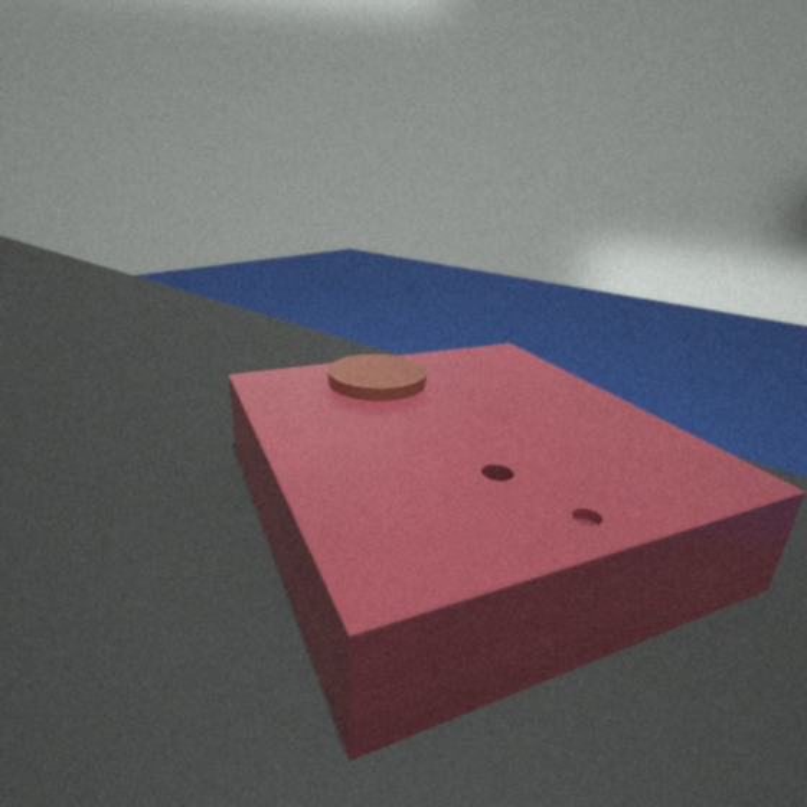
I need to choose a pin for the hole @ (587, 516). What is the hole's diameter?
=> 0.010 m
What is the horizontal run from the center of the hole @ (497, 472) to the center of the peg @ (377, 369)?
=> 0.102 m
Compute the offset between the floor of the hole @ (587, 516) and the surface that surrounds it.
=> 0.004 m
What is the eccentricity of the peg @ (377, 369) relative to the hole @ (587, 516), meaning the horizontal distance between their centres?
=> 0.139 m
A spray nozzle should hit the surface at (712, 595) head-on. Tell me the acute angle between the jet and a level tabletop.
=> 0 deg
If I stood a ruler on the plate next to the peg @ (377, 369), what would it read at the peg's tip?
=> 0.007 m
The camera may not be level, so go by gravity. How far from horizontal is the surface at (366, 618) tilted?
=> 1 deg
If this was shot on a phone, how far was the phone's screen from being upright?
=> 23 deg
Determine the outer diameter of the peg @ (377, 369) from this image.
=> 0.051 m
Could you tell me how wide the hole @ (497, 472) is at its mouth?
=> 0.012 m
